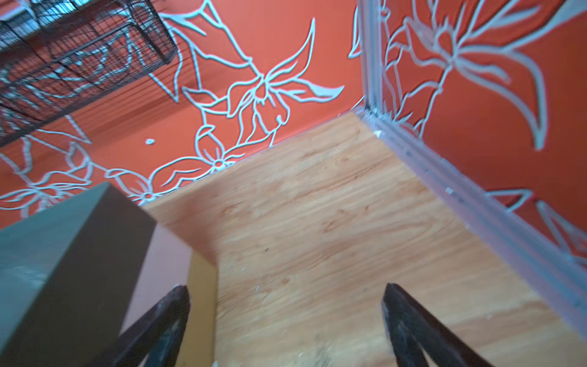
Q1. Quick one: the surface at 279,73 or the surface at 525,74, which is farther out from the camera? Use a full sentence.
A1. Of the pair the surface at 525,74 and the surface at 279,73, the one farther out is the surface at 279,73.

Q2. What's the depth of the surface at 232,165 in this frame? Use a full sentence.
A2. The photo places the surface at 232,165 at a depth of 579 mm.

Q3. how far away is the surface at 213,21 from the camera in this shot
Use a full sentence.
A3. From the viewpoint of this photo, the surface at 213,21 is 437 mm away.

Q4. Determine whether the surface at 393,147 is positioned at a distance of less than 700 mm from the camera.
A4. yes

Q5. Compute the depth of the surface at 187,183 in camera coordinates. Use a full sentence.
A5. Measured from the camera, the surface at 187,183 is 627 mm away.

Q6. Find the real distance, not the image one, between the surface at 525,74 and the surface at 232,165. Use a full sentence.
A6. The surface at 525,74 and the surface at 232,165 sit about 552 mm from each other.

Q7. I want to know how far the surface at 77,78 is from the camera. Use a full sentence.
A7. The range from the camera to the surface at 77,78 is 412 mm.

